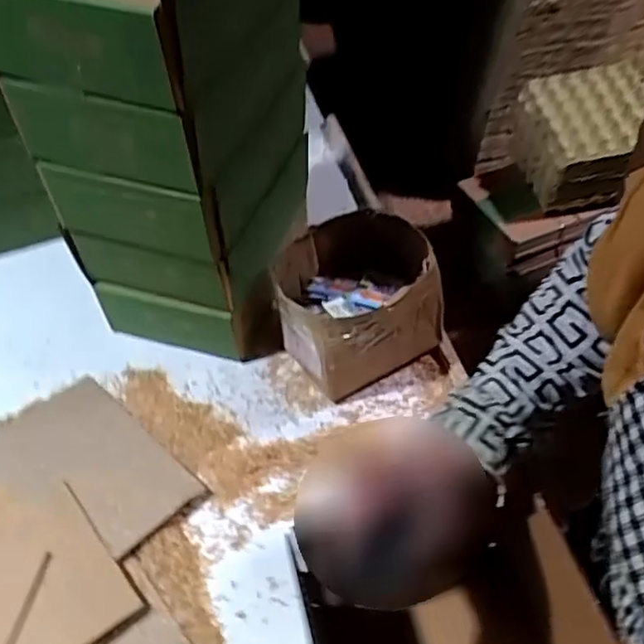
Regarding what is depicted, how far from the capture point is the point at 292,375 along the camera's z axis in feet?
2.68

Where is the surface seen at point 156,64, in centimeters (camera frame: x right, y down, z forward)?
(-13.1, -20.2, 53.7)

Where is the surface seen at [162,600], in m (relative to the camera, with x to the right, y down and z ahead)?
(-0.157, 0.274, 0.628)

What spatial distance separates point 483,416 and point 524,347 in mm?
62

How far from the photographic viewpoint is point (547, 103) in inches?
64.63

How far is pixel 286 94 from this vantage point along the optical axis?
756mm

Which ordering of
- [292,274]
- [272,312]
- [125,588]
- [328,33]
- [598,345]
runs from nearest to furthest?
1. [598,345]
2. [125,588]
3. [292,274]
4. [272,312]
5. [328,33]

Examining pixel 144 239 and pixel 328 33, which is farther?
pixel 328 33

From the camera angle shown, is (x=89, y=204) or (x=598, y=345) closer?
(x=598, y=345)

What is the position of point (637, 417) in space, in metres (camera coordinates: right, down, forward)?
(0.158, 0.048, 0.323)

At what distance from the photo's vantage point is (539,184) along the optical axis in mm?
1665

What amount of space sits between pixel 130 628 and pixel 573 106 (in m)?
1.55

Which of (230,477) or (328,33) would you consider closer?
(230,477)

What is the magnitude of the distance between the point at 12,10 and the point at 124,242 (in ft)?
0.83

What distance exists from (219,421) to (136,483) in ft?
0.39

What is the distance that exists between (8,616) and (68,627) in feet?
0.20

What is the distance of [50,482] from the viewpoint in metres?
0.70

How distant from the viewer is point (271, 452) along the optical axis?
74.0 centimetres

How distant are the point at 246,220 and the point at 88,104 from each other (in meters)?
0.20

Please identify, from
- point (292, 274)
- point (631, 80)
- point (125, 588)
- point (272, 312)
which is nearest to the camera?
point (125, 588)

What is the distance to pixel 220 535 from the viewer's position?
0.68 m

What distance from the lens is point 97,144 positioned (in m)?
0.64

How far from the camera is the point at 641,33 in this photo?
1970 millimetres
